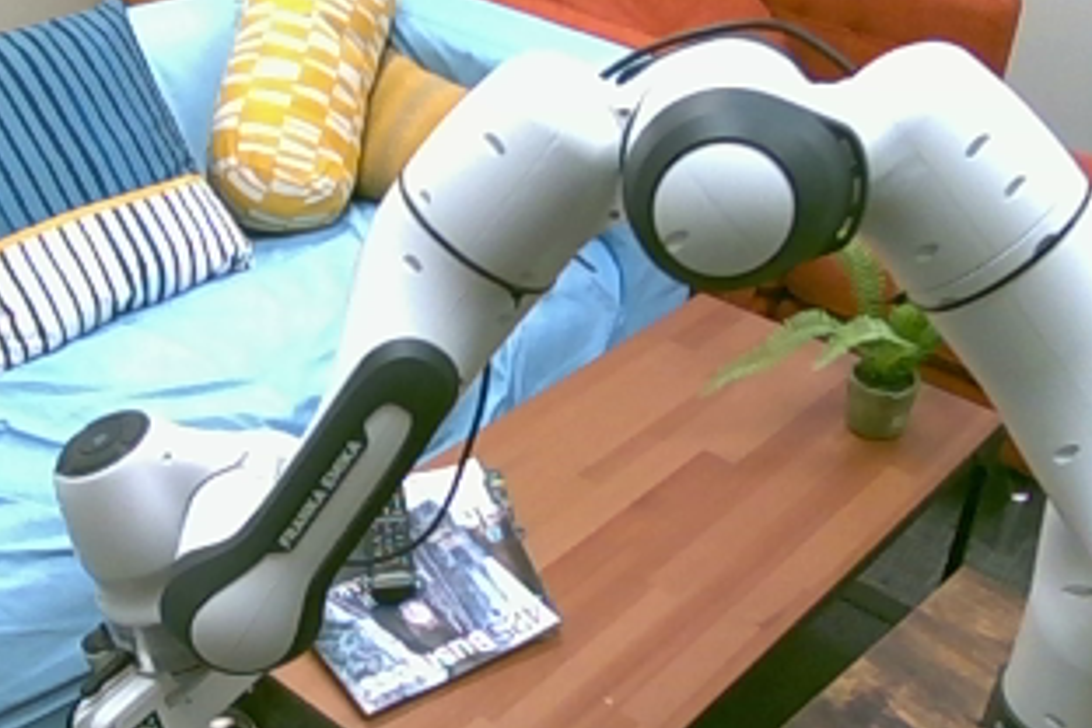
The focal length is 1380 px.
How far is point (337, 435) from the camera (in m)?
0.79
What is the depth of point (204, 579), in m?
0.83
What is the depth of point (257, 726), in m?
1.09
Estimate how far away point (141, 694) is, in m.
0.97
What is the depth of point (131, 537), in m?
0.91
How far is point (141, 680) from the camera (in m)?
0.97
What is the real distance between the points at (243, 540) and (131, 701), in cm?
21.4
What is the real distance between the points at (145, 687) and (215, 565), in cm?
19.1
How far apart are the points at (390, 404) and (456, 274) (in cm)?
8.2
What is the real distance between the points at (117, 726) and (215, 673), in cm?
9.0
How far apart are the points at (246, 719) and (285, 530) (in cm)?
31.6
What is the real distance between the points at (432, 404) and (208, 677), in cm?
34.6
